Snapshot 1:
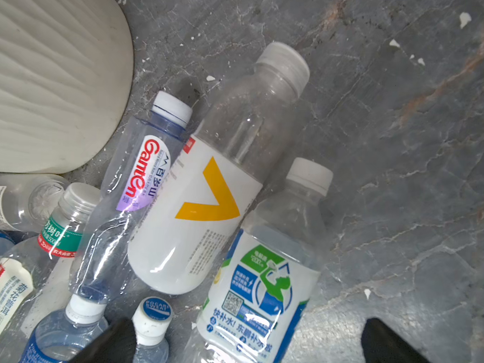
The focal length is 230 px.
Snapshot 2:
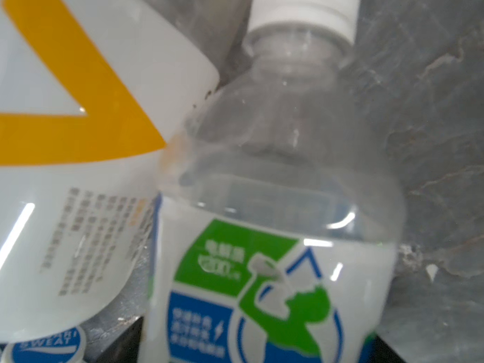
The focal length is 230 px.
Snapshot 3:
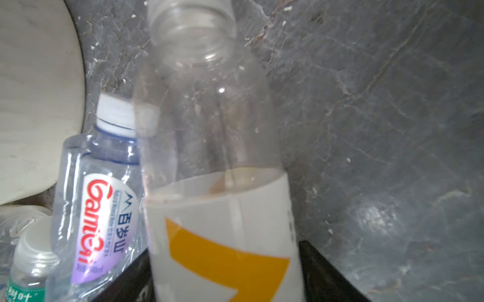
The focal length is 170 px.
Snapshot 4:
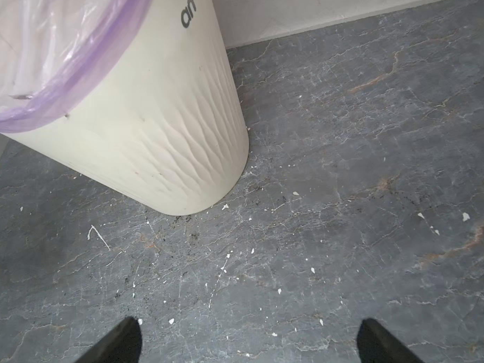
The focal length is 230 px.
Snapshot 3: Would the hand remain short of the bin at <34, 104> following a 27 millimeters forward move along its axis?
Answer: yep
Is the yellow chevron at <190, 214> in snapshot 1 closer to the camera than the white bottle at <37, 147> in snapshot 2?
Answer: nope
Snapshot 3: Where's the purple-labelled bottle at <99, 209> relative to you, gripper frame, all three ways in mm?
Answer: left 66 millimeters; up 24 millimeters; forward 4 millimeters
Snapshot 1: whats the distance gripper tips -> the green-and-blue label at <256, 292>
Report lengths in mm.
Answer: 51 millimeters
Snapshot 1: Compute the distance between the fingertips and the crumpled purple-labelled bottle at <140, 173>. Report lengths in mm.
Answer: 145 millimeters
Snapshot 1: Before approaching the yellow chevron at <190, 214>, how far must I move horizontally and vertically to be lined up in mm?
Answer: left 38 millimeters; up 5 millimeters
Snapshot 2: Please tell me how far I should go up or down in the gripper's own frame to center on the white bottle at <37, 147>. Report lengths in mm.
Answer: up 72 millimeters
